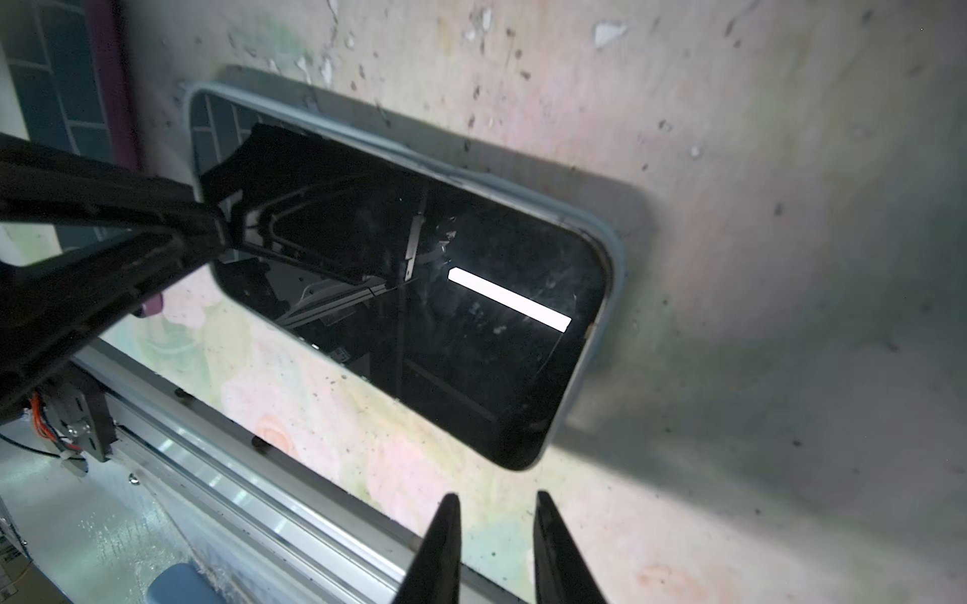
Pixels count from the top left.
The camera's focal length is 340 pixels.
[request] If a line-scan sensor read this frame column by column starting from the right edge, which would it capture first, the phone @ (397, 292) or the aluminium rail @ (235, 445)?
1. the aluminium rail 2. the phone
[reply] 2
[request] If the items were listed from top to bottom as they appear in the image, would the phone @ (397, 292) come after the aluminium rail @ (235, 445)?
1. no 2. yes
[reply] 1
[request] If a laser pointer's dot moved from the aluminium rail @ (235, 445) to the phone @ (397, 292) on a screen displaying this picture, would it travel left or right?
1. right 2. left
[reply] 1
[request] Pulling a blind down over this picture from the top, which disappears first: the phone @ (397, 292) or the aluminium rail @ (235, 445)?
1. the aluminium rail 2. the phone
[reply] 2
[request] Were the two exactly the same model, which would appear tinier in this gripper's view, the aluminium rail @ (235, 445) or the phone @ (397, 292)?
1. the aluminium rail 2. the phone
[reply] 1
